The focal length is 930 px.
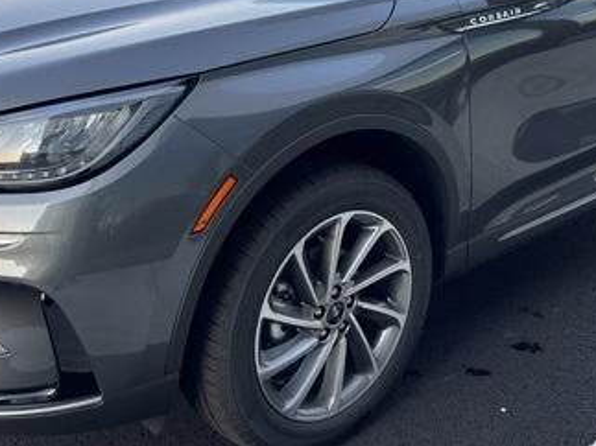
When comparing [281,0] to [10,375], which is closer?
[10,375]

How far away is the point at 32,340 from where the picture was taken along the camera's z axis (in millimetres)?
2015

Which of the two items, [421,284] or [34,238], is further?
[421,284]

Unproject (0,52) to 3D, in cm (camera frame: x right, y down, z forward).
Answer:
(-71, -40, 217)

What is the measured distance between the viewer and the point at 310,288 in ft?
8.10

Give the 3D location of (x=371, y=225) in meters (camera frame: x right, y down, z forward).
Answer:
(0.20, 0.01, 2.56)

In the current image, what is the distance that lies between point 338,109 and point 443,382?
1116 millimetres

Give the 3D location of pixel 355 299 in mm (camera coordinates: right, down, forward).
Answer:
(161, 214, 2631)

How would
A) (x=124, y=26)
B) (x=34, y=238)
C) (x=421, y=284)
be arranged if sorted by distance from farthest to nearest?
1. (x=421, y=284)
2. (x=124, y=26)
3. (x=34, y=238)

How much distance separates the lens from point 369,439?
2727mm

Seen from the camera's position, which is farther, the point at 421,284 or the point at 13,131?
the point at 421,284

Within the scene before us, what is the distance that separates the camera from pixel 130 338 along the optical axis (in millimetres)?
2080

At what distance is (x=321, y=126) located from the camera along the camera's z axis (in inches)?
90.4

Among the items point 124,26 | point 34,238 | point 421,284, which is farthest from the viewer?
point 421,284

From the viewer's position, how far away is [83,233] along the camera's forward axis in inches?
76.4

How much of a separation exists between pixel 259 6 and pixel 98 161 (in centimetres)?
70

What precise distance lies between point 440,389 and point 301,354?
0.65 m

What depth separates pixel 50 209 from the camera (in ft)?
6.31

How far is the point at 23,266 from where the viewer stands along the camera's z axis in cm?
193

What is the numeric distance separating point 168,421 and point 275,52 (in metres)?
1.21

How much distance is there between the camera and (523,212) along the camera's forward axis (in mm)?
3032

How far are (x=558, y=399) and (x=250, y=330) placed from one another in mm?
1135

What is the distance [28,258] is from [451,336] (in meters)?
1.80
